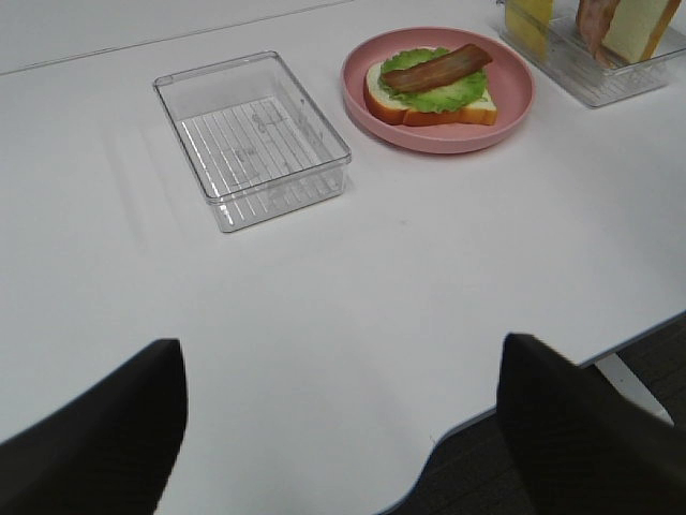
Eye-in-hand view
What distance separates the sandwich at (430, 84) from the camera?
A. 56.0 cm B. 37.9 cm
A
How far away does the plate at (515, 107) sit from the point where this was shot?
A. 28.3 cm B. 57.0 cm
B
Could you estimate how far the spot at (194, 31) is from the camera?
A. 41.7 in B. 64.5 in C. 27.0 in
C
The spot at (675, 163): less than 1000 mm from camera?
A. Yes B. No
A
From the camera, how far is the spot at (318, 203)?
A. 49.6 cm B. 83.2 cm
A
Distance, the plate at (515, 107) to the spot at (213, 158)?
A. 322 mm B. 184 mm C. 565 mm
A
